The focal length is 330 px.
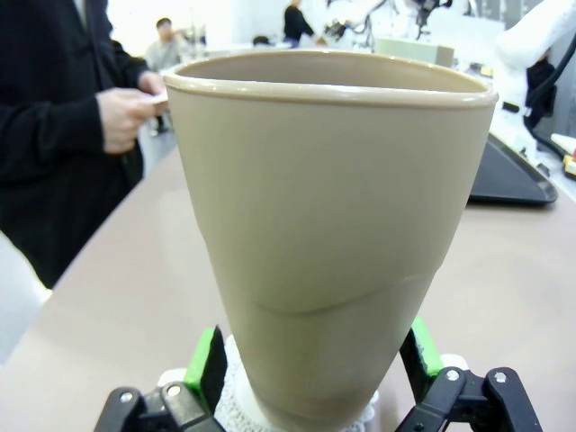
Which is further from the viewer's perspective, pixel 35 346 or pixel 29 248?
pixel 29 248

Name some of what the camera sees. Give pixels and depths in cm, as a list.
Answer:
- coaster (235, 407): 15.2 cm
- cup (324, 225): 5.6 cm

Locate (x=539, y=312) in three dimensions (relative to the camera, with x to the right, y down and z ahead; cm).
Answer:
(19.6, 7.1, 19.4)

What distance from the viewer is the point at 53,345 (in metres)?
0.174

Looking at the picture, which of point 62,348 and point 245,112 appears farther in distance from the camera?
point 62,348

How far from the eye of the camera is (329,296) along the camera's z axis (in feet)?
0.221

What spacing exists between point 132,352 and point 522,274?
309mm

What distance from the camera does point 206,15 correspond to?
9.990 ft

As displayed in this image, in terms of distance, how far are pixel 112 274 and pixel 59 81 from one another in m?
0.329

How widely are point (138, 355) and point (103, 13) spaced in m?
0.586

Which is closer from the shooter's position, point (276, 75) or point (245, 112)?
point (245, 112)

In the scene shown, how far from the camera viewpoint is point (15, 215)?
369 millimetres

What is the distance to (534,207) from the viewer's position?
1.072 ft

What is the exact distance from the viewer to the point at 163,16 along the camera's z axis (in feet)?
9.263

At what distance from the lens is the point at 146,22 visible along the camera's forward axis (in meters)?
2.692

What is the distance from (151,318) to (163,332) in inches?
0.64

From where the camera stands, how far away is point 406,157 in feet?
0.160

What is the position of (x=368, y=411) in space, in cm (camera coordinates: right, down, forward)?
(4.2, 9.9, 14.7)
